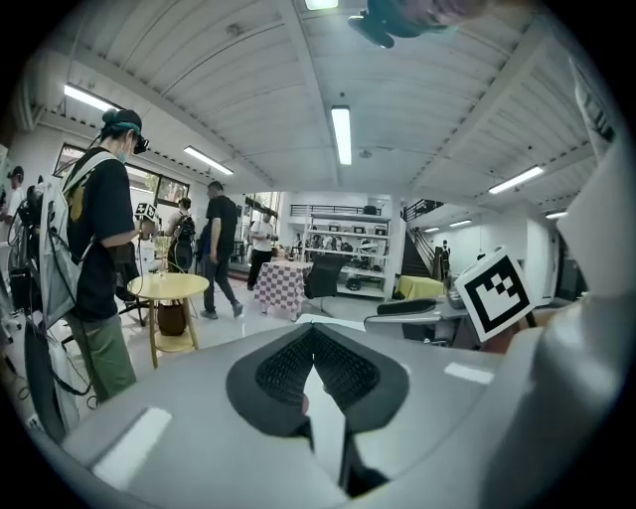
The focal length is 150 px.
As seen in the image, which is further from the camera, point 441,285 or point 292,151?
point 292,151

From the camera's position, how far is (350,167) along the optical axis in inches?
119.90

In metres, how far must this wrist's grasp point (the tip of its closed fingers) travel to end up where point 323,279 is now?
1.912

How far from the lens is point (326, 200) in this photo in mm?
5967

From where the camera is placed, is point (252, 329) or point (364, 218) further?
point (364, 218)

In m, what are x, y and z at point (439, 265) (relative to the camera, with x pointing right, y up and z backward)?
(4.633, -0.493, -4.583)

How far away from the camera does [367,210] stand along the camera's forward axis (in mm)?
3223

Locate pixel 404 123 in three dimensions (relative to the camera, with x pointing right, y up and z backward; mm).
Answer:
(1287, 1826, -1538)

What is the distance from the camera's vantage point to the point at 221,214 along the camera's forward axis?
1.518 meters

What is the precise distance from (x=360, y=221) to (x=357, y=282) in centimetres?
147.1

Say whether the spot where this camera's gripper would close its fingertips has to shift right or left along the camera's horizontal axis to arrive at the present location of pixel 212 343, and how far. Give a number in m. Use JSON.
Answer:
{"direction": "left", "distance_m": 1.091}

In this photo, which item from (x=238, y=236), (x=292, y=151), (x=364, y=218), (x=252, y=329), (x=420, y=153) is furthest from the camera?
(x=238, y=236)

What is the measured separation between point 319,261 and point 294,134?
2150 mm

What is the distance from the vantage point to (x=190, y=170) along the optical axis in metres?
3.129

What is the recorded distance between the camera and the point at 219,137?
2070 mm

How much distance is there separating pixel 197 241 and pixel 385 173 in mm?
4950

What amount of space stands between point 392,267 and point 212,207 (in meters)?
3.643

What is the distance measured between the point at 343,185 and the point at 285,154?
5.612ft

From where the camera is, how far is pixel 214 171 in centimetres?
344.2

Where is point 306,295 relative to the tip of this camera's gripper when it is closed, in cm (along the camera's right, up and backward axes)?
(-10.7, -52.6, -185.4)

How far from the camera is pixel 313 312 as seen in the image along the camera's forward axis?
2.371 metres

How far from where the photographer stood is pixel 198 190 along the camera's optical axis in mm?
3618

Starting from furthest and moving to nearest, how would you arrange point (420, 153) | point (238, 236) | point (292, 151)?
point (238, 236), point (292, 151), point (420, 153)

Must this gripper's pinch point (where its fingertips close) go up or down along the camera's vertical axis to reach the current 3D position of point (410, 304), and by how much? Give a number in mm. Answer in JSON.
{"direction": "down", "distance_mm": 24}

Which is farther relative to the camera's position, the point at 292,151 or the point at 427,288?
the point at 292,151

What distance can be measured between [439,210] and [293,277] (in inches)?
218.03

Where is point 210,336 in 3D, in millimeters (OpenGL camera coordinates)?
(-1171, -951, -1370)
